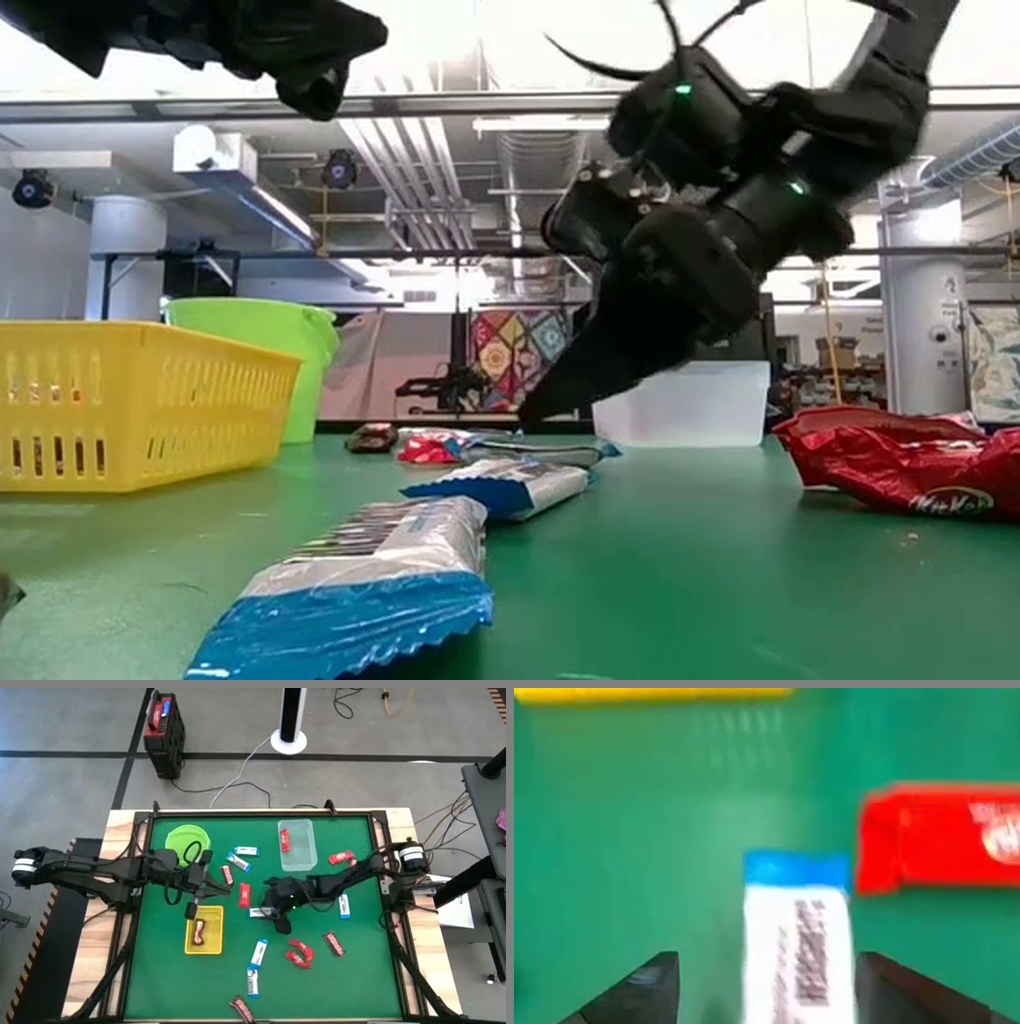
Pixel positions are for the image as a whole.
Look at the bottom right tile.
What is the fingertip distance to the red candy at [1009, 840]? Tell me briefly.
The gap between the jaw tips and the red candy at [1009, 840] is about 8.7 cm.
